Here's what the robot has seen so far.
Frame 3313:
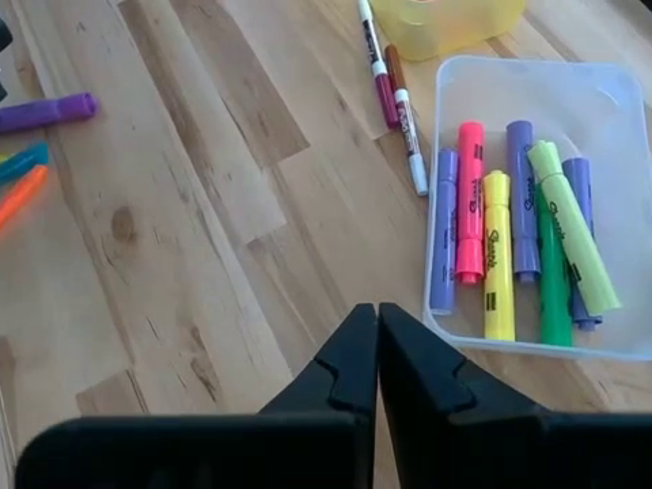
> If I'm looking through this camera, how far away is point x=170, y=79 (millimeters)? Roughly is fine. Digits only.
376
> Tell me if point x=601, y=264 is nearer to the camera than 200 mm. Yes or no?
no
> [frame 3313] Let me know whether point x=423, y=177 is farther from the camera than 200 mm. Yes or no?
yes
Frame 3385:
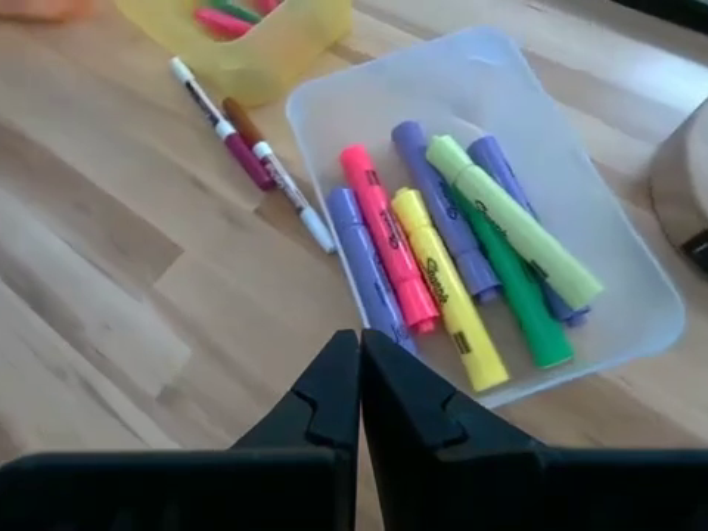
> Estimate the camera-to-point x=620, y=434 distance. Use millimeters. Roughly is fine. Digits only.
246
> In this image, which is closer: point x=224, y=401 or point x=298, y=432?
point x=298, y=432
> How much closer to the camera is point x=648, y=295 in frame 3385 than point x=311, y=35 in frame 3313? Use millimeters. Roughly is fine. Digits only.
113
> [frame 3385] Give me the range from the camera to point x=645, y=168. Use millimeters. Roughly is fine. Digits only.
299
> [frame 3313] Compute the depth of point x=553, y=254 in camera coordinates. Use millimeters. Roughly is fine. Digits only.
278
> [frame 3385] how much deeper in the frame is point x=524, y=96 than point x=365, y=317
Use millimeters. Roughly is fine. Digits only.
56
